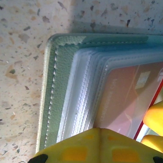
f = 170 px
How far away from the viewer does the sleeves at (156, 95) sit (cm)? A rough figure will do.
~11 cm

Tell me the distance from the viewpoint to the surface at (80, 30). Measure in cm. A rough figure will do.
~7 cm

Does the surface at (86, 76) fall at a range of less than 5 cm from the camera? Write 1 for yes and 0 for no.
0

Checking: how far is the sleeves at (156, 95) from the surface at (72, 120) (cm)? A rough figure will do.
~6 cm

